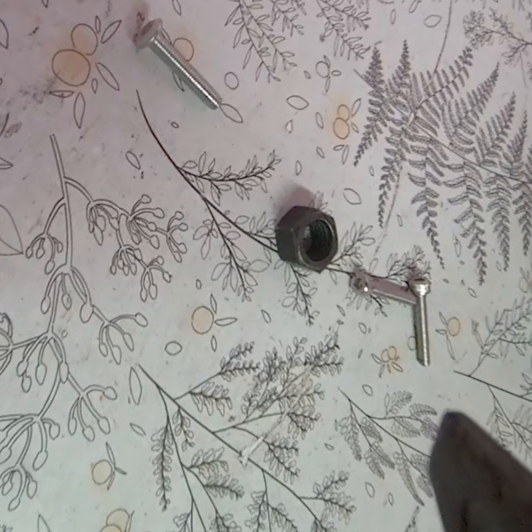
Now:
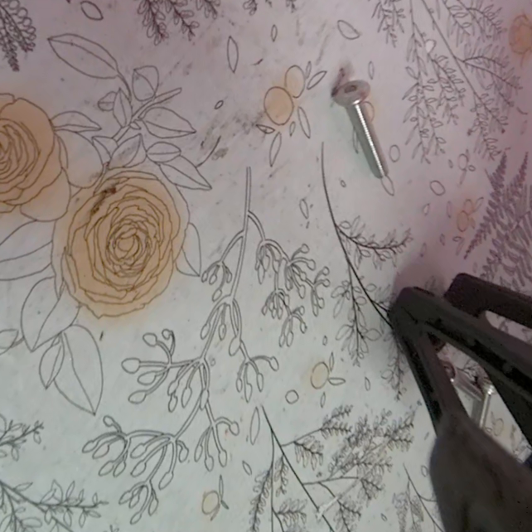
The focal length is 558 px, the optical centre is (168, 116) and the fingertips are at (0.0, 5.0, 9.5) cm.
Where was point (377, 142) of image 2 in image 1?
[199, 75]
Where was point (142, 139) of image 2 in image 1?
out of view
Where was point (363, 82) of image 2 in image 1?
[162, 20]
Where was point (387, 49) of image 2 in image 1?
out of view
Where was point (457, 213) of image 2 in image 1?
[331, 122]
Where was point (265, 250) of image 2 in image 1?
[97, 211]
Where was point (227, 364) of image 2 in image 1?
[82, 331]
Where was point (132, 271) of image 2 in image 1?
out of view
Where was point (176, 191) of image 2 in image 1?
out of view
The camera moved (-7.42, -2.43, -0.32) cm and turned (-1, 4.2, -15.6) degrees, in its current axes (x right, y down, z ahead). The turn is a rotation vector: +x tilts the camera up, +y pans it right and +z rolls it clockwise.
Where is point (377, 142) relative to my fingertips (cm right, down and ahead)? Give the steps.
Same point in image 1: (199, 75)
Lens distortion: small
Without the rotation = (199, 75) rotated by (1, -4.2, 15.6) degrees = (170, 70)
Disparity in x = 170 - 377 = -207 px
Pixels from centre = 170 - 168 = 2 px
Depth = (focal length × move right - pixels from centre × move ahead) / disparity = (558 × (-7.42) - 2 × (-0.32)) / (-207) = (-4140.36 - (-0.64)) / (-207) = -4139.72 / (-207) = 20.0 cm
Right of the camera = (x - centre x) × depth / focal length = (377 - 168) × 20.0 / 558 = 7.5 cm
Down from the camera = (y - centre y) × depth / focal length = (142 - 116) × 20.0 / 558 = 0.9 cm
From the fingertips = (right, down, depth) - fingertips = (7.5, 0.9, 20.0) - (0.0, 5.0, 9.5) = (7.5, -4.1, 10.5) cm
Would the fingertips close on that exact spot? no
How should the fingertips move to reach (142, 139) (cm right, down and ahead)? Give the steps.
Same point in image 1: out of view, so can't triangulate
Estimated depth ≈ 15.6 cm
Right of the camera = (x - centre x) × depth / focal length = (142 - 168) × 15.6 / 558 = -0.7 cm
Down from the camera = (y - centre y) × depth / focal length = (139 - 116) × 15.6 / 558 = 0.6 cm
From the fingertips = (right, down, depth) - fingertips = (-0.7, 0.6, 15.6) - (0.0, 5.0, 9.5) = (-0.7, -4.4, 6.1) cm
Would the fingertips close on that exact spot? no
